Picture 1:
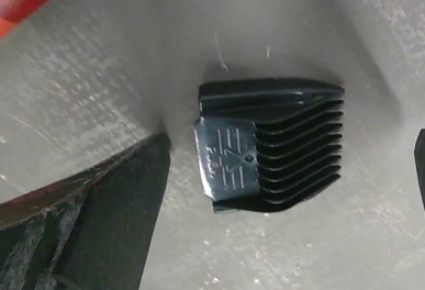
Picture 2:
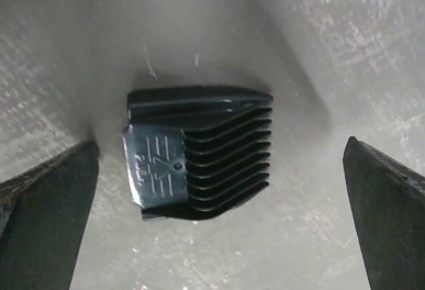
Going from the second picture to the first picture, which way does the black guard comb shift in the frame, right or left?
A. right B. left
A

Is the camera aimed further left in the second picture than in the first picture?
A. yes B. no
B

